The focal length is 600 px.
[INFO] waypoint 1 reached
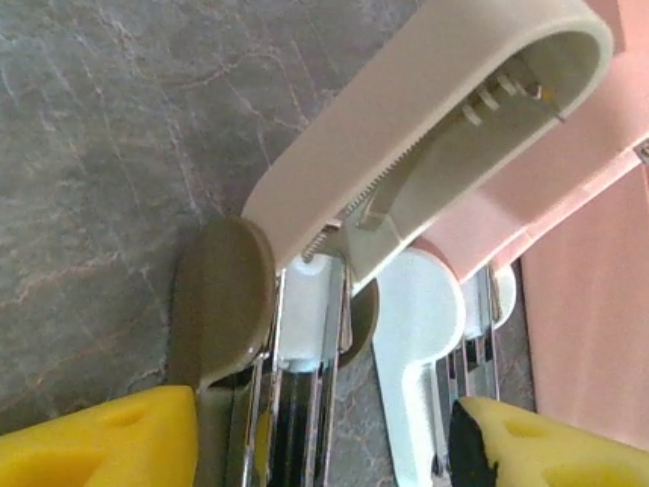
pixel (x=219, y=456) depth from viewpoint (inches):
3.9
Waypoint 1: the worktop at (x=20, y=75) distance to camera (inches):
3.6
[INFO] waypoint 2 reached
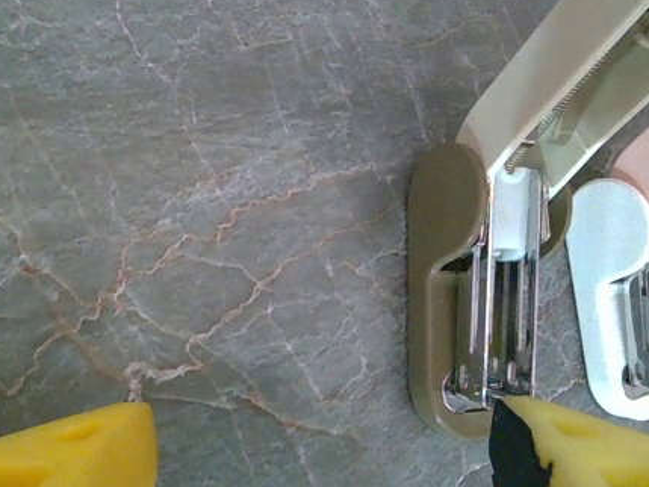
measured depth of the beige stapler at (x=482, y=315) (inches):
5.1
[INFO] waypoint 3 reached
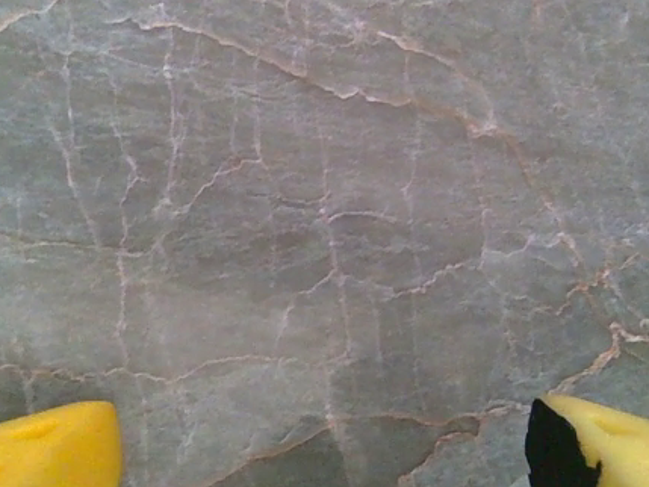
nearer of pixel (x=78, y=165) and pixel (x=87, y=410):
pixel (x=87, y=410)
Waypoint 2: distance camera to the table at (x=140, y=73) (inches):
4.6
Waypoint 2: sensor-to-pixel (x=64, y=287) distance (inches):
4.2
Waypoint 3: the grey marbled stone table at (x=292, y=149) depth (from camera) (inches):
5.4
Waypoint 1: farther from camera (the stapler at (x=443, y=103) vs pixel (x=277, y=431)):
pixel (x=277, y=431)
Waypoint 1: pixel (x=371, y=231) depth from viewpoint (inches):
4.1
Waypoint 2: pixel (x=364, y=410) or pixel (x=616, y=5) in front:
pixel (x=616, y=5)
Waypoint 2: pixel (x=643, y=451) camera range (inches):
2.9
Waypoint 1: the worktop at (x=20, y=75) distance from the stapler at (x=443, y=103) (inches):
2.6
